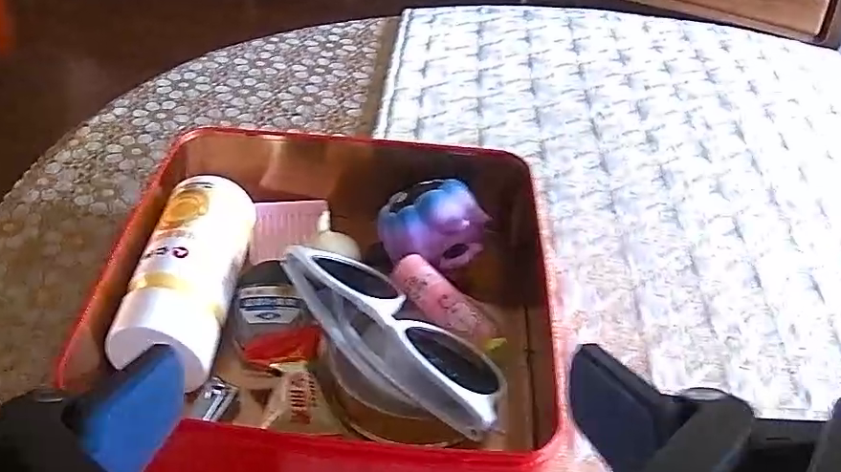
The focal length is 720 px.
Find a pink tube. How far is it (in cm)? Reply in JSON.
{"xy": [455, 312], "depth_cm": 29.5}
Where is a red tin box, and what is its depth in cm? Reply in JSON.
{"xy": [210, 467], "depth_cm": 23.7}
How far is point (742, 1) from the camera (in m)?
1.630
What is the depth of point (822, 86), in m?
0.619
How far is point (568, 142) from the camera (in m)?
0.492
